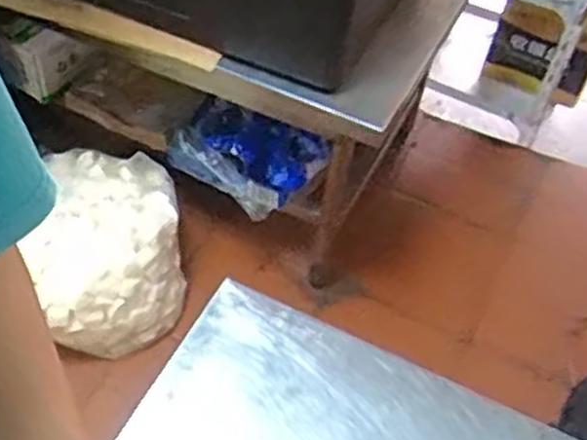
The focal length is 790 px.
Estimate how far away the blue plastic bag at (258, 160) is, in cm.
156.3
